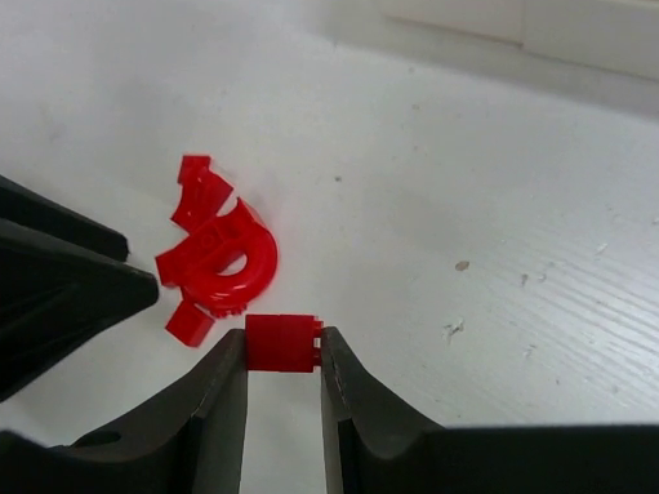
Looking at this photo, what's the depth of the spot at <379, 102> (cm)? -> 24.7
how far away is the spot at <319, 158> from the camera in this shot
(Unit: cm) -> 24.9
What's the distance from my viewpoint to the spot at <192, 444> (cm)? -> 7.1
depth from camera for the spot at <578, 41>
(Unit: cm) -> 21.1
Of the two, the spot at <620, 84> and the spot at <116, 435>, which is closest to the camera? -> spot at <116, 435>
